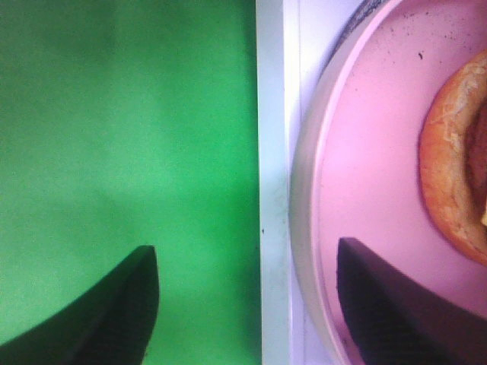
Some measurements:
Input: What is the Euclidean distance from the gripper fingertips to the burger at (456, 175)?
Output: 5 inches
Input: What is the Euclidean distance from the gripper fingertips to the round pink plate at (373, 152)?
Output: 4 inches
